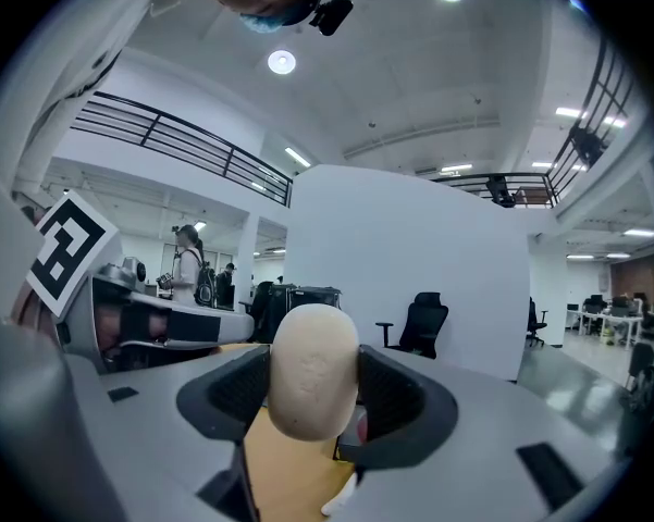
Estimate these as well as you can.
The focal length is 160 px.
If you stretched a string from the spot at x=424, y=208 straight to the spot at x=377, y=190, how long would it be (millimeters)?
~741 millimeters
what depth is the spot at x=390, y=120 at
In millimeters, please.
Depth: 3674 millimeters.
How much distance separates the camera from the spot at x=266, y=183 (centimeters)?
The spot at x=266, y=183 sits about 322.0 centimeters away.
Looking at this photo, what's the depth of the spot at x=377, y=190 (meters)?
I'd estimate 2.308 meters.
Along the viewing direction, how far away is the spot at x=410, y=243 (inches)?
Its depth is about 77.5 inches.
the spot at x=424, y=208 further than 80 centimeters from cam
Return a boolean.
True
